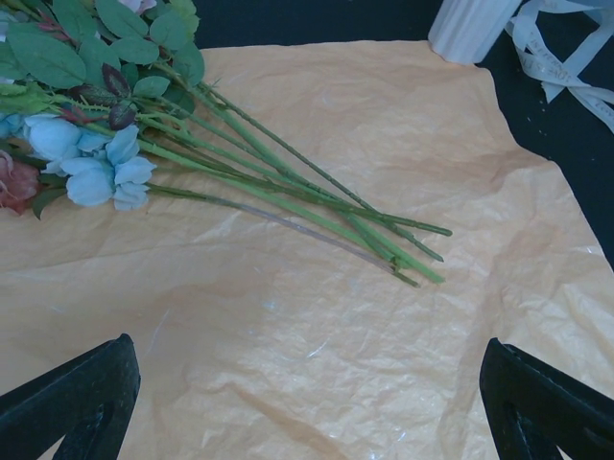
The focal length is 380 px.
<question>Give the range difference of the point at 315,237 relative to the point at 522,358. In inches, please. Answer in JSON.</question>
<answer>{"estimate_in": 10.6}</answer>
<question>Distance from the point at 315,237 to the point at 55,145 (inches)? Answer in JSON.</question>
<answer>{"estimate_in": 9.0}</answer>
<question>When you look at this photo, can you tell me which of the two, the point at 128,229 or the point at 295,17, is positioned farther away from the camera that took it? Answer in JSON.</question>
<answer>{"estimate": "point at 295,17"}</answer>
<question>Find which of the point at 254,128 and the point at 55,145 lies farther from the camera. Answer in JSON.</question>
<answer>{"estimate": "point at 254,128"}</answer>
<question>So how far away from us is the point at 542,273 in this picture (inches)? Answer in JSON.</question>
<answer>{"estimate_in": 14.0}</answer>
